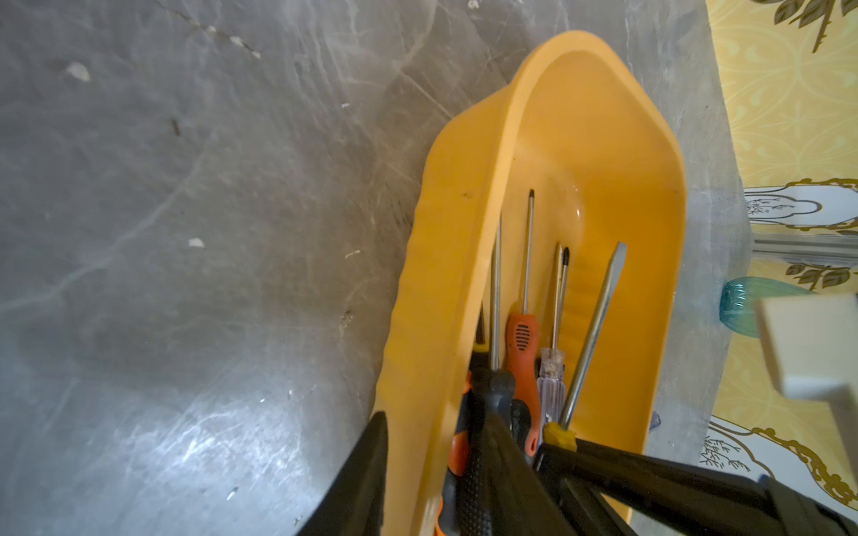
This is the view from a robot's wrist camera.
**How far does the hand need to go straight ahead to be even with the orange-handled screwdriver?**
About 88 mm

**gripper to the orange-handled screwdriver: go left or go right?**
Right

